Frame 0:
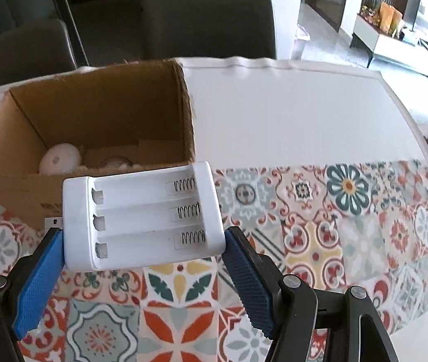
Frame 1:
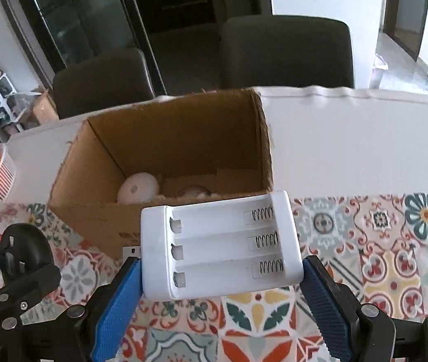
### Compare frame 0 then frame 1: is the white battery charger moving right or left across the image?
Right.

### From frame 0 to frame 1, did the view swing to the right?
No.

